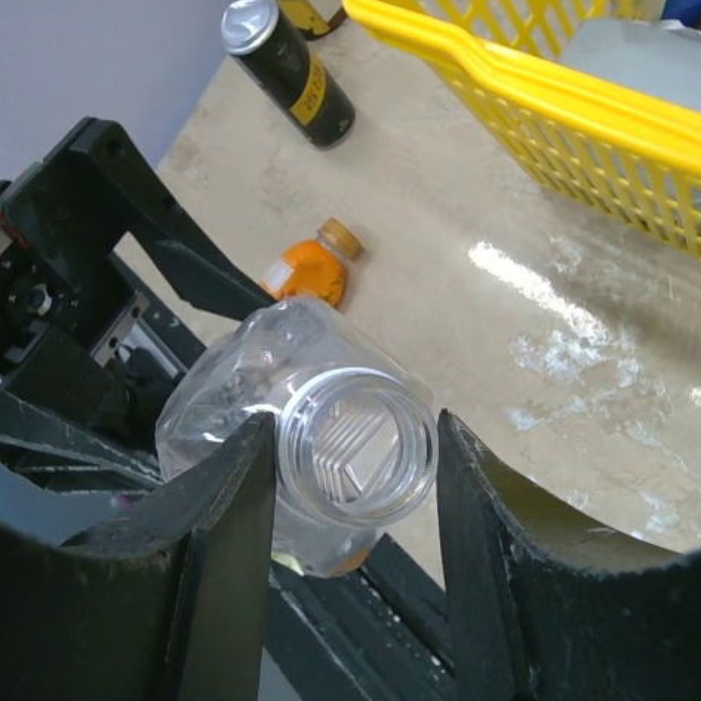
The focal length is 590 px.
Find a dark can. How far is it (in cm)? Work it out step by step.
Position in the image: (280, 52)
Endpoints: (262, 90), (311, 53)
Size in pixels = √((311 − 262)² + (90 − 53)²) = 61 px
Real size ≈ 5.2 cm
Distance from the camera = focal length × real size ÷ size in pixels = 590 × 5.2 ÷ 61 = 50.3 cm
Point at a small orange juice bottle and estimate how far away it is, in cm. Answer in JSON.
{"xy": [311, 267], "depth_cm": 51.1}
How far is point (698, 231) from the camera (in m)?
0.33
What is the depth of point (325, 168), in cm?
58.9
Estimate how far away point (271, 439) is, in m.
0.12
